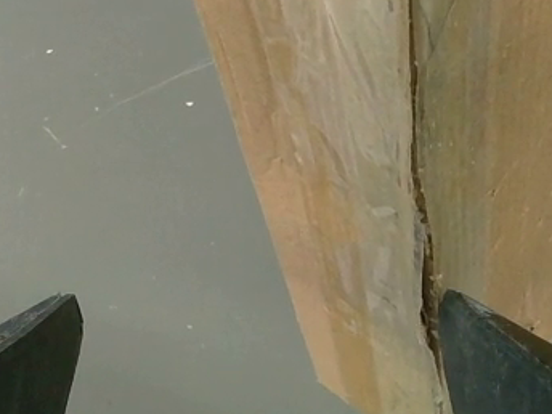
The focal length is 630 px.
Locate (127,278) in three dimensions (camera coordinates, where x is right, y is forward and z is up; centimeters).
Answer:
(-12.3, 51.2, -5.9)

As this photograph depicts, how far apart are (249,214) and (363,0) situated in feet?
1.102

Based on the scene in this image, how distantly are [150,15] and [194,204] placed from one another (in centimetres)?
15.9

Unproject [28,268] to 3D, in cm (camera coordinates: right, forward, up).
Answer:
(-23.8, 59.0, -5.9)

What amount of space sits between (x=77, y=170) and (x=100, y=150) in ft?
0.113

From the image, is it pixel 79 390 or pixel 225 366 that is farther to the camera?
pixel 79 390

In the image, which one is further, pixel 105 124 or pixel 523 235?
pixel 105 124

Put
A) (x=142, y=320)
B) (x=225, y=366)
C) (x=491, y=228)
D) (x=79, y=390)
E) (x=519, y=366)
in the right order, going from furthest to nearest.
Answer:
1. (x=79, y=390)
2. (x=142, y=320)
3. (x=225, y=366)
4. (x=491, y=228)
5. (x=519, y=366)

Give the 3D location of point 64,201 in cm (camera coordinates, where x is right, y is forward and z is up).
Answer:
(-19.1, 55.9, 0.5)

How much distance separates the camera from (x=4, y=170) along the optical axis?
61.4cm

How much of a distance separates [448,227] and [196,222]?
0.343 m

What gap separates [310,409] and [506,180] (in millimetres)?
293

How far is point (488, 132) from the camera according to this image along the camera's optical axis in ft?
0.465

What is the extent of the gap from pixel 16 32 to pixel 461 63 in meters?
0.577

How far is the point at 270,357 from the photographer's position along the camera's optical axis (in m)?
0.431

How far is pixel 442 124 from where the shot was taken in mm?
126

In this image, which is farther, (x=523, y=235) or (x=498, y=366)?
(x=523, y=235)

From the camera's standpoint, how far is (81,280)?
0.546 meters

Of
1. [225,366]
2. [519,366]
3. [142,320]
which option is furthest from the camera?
[142,320]

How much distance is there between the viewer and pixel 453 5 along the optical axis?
115 millimetres

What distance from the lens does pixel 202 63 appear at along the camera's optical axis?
47.0 cm

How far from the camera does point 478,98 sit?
134 mm

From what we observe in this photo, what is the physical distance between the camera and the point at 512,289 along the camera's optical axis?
7.29 inches
